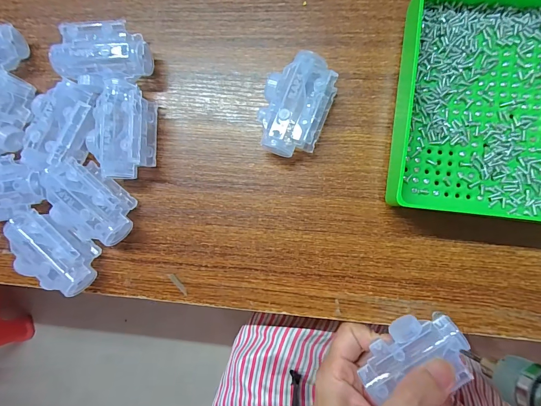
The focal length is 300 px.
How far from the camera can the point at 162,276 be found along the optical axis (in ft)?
0.763

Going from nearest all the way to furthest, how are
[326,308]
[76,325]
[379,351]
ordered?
[379,351] → [326,308] → [76,325]

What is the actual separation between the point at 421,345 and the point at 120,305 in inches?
46.27

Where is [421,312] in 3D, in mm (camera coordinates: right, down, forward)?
(107, 78, 215)

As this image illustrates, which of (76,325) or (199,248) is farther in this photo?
(76,325)

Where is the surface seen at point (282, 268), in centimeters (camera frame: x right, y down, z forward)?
(0.9, 4.9, 22.5)

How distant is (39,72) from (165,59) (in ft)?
0.352

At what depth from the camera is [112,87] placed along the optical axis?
0.218m

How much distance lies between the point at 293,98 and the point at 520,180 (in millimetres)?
159

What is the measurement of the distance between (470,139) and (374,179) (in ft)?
0.218

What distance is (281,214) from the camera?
0.227m

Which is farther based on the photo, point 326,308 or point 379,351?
point 326,308

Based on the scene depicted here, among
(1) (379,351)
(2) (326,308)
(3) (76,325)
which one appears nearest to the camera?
(1) (379,351)

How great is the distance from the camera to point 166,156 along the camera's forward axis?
9.31 inches

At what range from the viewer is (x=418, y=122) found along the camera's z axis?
0.208 metres

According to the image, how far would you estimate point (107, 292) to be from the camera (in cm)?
23.6

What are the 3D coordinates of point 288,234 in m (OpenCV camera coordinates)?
(0.013, 0.023, 0.226)

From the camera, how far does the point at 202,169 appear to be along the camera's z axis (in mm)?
234

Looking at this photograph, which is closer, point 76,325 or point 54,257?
point 54,257

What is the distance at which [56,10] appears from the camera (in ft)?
0.815

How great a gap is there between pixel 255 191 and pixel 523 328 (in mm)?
208

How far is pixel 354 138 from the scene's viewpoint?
0.224m

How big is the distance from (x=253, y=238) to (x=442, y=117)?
157 mm
